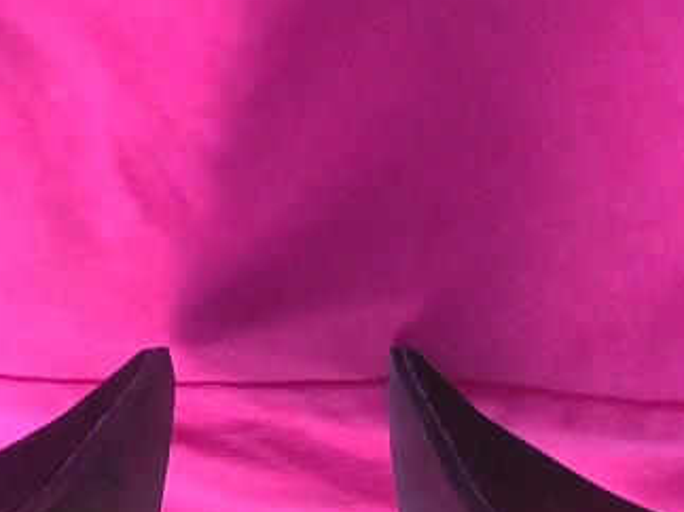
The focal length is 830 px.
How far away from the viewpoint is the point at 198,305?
5.88 inches

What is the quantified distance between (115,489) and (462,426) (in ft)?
0.15

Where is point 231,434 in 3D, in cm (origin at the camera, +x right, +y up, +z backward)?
(-2.2, -3.6, -16.7)

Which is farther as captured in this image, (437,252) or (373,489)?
(373,489)

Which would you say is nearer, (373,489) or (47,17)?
(47,17)

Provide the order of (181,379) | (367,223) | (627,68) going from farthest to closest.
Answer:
(181,379) → (367,223) → (627,68)

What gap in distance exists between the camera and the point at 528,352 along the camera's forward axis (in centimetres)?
14.5

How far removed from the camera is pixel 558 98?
0.12 meters

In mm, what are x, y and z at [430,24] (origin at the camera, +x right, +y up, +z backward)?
(12, 31, -112)

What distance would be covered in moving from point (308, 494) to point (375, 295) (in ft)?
0.18

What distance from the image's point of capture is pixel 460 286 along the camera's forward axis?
5.45 inches

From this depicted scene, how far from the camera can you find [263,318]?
0.487 feet

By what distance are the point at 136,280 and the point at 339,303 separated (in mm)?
37

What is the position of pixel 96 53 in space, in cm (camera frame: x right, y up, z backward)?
(-3.6, 3.0, -12.1)

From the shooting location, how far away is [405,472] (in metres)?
0.13

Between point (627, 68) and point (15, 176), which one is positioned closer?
point (627, 68)

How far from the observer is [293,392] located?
0.16m

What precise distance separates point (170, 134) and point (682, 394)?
9.7 cm

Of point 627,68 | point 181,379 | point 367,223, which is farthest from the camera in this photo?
point 181,379

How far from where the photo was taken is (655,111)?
0.12m

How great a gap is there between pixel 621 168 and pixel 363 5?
0.04m

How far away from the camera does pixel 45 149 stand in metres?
0.14

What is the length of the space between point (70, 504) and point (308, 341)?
6.9cm
